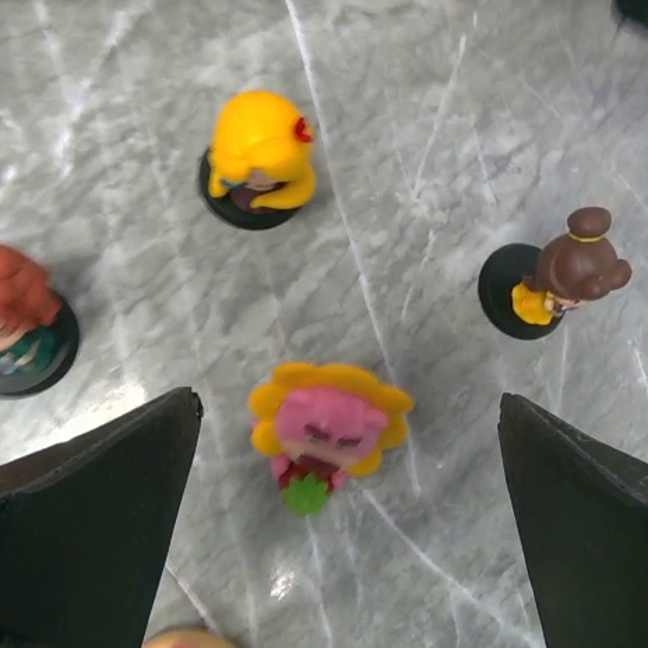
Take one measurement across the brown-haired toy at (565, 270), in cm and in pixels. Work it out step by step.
Physical size ~ 6.3 cm
Endpoints: (485, 310), (612, 247)
Size in pixels = sqrt((612 - 485)**2 + (310 - 247)**2) = 142 px
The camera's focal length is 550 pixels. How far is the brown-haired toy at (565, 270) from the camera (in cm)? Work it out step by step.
Depth = focal length * physical size / size in pixels = 550 * 6.3 / 142 = 24.4 cm
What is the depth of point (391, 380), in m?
0.24
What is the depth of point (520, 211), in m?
0.27
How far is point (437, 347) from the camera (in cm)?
25.0
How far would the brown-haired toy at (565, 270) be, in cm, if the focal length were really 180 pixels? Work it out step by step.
Depth = focal length * physical size / size in pixels = 180 * 6.3 / 142 = 8.0 cm
